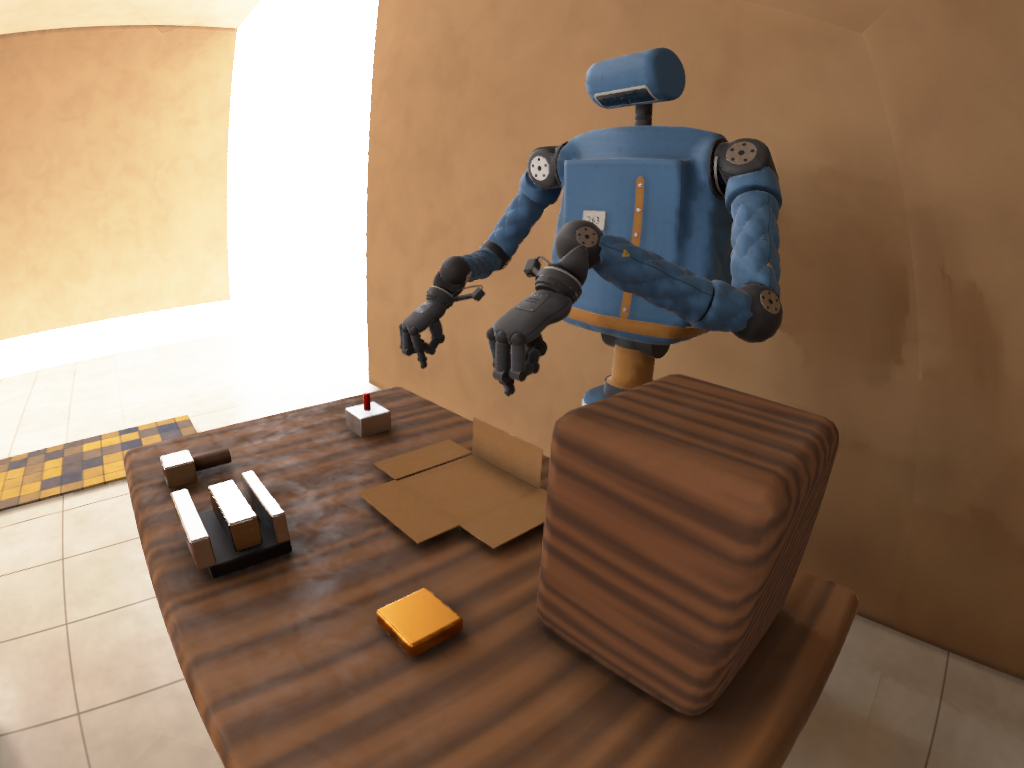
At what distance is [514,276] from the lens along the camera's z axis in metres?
2.27

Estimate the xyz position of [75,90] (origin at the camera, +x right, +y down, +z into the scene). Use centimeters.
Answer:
(-552.0, -371.2, 414.1)

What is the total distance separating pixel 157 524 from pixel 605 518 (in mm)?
554

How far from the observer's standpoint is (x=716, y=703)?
0.36m

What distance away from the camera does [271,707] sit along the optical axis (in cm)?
32.9

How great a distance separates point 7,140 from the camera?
3.69 m

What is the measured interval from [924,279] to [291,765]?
5.412 feet

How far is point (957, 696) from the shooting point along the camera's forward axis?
0.94 meters

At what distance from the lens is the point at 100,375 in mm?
3313

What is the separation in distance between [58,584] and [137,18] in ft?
22.59

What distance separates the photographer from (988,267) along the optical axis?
37.60 inches

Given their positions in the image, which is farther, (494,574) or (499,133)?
(499,133)

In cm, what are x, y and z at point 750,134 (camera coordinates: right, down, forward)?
(75.4, -78.9, 139.1)

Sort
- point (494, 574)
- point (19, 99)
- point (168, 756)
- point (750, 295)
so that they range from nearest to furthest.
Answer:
point (494, 574) → point (750, 295) → point (168, 756) → point (19, 99)

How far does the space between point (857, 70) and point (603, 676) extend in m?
1.64

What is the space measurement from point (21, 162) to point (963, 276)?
27.044ft

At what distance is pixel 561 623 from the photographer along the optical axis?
418 millimetres

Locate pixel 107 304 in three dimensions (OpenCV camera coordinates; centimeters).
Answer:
(-534.0, -105.0, 534.2)

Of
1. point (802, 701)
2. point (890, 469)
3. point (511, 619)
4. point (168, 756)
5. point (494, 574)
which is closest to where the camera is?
point (802, 701)

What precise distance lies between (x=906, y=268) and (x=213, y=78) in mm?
7775

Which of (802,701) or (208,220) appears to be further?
(208,220)

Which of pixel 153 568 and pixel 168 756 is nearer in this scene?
pixel 153 568

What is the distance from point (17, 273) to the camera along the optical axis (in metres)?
4.30
